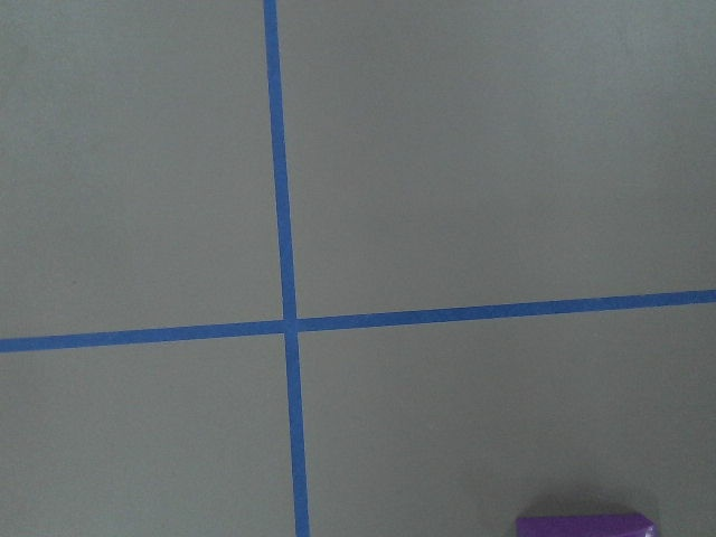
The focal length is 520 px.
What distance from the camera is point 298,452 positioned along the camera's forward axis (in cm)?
38.1

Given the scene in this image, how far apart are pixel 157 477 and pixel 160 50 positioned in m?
0.319

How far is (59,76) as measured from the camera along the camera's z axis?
39.4cm

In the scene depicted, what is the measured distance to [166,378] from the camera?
382mm

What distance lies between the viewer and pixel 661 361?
390 millimetres

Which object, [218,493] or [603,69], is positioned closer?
[218,493]

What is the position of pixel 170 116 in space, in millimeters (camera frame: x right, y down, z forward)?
(-142, -117, 394)

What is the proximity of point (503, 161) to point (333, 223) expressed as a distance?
0.138 meters

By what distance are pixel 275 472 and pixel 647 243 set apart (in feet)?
1.071

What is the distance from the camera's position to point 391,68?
0.399 m

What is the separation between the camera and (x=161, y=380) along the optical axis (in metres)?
0.382

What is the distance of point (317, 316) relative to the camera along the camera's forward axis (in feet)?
1.269

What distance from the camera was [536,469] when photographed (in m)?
0.383

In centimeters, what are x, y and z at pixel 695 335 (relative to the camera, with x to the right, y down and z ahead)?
(25.4, 4.8, 39.1)

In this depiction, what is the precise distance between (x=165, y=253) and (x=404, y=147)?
0.645 ft

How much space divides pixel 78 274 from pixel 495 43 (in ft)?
1.183

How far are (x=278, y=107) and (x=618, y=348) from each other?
1.030ft

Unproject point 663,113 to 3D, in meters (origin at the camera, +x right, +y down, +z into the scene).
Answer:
(0.236, -0.122, 0.401)

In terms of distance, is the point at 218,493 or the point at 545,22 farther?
the point at 545,22

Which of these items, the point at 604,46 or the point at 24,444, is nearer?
the point at 24,444

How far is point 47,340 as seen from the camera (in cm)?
38.2
